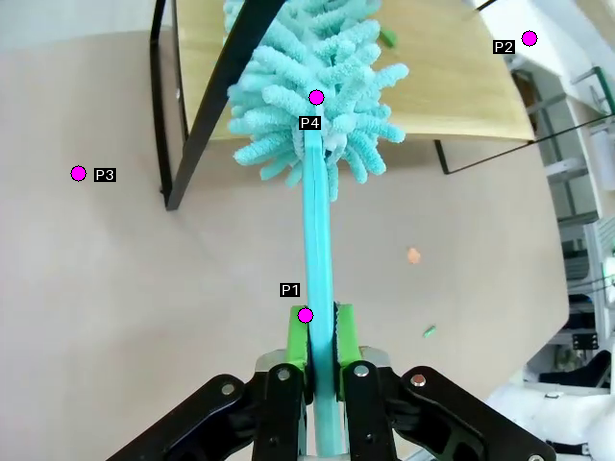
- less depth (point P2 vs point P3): point P3
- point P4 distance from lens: 117 millimetres
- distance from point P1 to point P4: 82 millimetres
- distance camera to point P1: 133 millimetres
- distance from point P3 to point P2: 1603 millimetres
